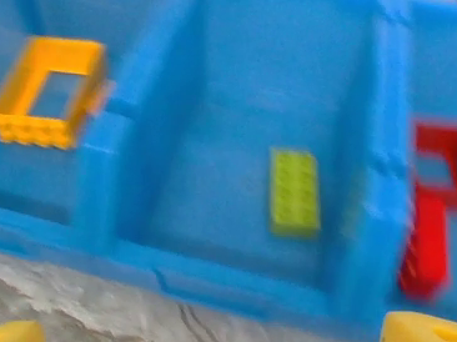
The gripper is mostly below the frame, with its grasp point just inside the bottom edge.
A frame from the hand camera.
Q1. If I'm looking through this camera, how far away is the red brick at (425, 255)? A rough figure will do. Say it as you would aloud.
A1. Three hundred twelve millimetres

Q2. Do you need to move left to be aligned with the red brick at (425, 255)? Answer yes or no.
A2. No

